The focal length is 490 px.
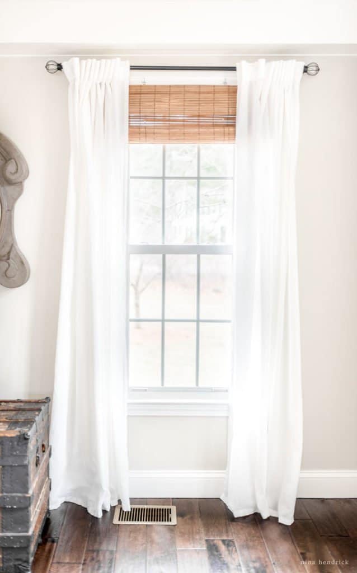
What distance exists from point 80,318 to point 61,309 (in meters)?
0.11

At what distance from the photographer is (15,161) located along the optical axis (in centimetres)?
257

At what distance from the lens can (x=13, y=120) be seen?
2652mm

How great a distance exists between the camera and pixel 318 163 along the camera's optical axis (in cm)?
271

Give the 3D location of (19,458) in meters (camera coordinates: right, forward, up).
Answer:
(-0.69, 2.13, -0.75)

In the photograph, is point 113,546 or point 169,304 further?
point 169,304

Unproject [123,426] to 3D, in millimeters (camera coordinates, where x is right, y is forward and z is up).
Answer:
(-292, 2611, -748)

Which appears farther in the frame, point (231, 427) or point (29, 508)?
point (231, 427)

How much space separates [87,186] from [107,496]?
1.65 meters

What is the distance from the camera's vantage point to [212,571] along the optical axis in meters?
2.18

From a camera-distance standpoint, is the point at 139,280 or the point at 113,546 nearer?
the point at 113,546

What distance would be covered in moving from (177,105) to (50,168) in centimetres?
78

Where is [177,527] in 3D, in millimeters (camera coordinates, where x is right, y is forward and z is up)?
(-7, 2518, -1248)

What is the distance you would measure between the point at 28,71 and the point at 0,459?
1.98m

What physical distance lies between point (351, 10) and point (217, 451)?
2.45 m

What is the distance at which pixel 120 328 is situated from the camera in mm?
2605

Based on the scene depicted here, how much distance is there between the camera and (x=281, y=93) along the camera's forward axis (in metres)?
2.55

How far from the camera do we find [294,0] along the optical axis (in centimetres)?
246

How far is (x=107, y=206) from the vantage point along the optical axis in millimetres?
2570

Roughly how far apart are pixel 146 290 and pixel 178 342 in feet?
1.18

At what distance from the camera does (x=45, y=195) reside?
269 cm
